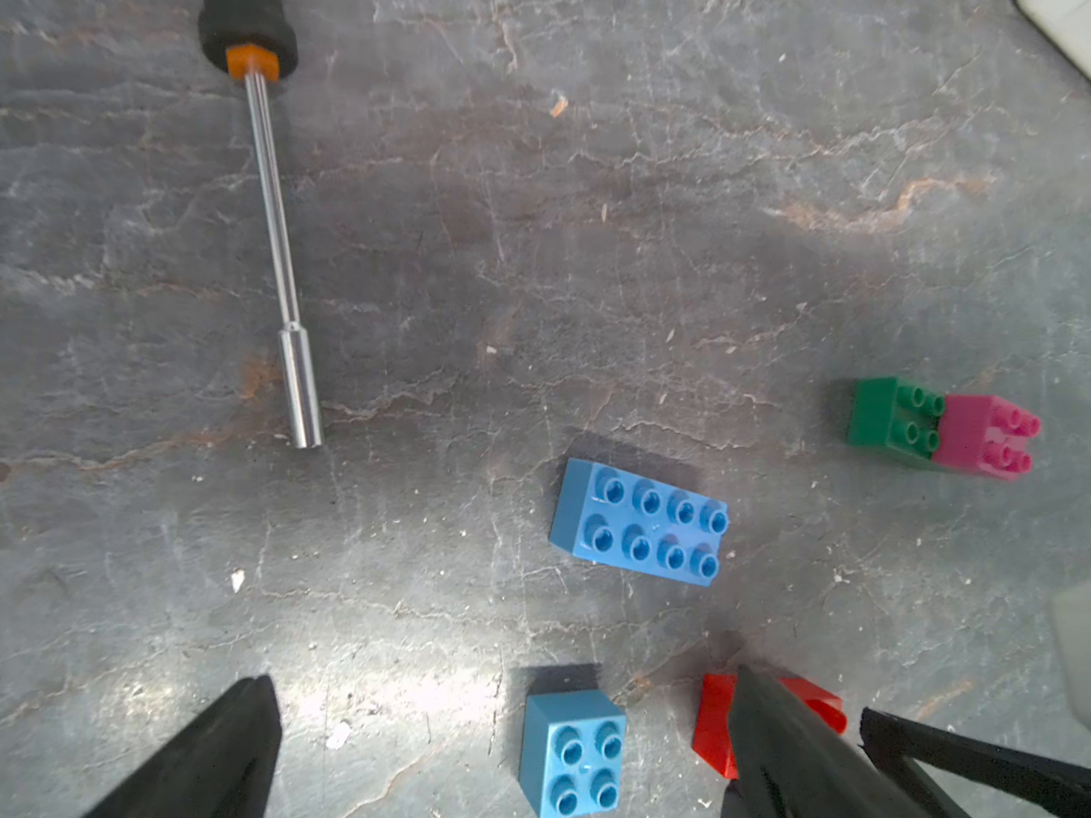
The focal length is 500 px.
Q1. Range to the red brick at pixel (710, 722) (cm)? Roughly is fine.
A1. 21 centimetres

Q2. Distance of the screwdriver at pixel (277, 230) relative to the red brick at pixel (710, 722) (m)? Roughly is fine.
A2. 0.24 metres

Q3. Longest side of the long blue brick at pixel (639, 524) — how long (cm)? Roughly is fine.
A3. 7 centimetres

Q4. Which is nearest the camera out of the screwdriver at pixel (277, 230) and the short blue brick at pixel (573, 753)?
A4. the screwdriver

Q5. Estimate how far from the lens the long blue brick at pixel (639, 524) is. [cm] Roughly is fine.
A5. 18 centimetres

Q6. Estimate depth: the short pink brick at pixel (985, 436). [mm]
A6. 222 millimetres

